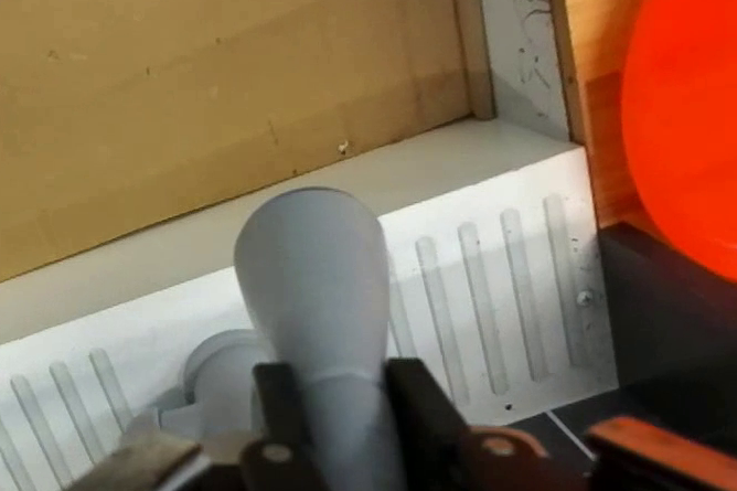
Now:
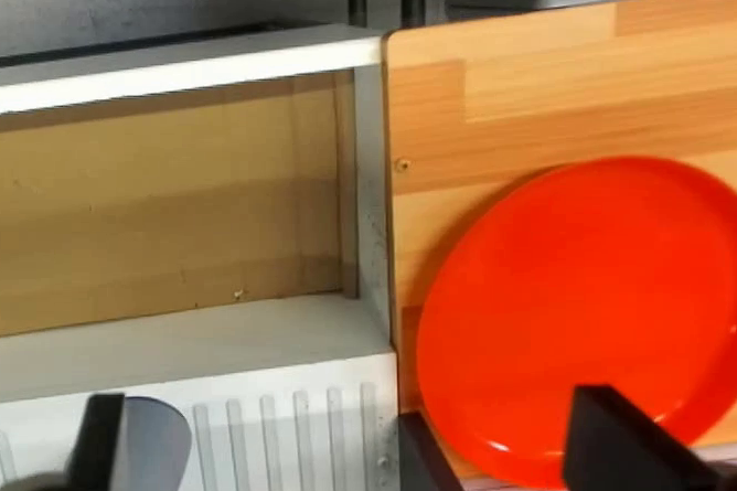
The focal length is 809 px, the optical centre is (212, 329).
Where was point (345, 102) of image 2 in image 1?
out of view
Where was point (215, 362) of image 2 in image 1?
hidden
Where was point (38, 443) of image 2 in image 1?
[145, 355]
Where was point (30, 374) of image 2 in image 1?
[117, 281]
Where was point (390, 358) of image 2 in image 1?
[577, 156]
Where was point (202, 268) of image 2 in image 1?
[295, 122]
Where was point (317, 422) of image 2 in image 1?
[493, 261]
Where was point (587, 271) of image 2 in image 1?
out of view
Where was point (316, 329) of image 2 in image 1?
[459, 155]
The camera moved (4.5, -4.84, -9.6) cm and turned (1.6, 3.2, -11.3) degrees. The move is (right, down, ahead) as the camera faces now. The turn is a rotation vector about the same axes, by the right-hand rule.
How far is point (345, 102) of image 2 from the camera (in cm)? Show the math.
In image 1: out of view, so can't triangulate
Depth ≈ 45.6 cm
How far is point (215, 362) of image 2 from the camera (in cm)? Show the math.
In image 1: hidden, so can't triangulate
Depth ≈ 45.1 cm
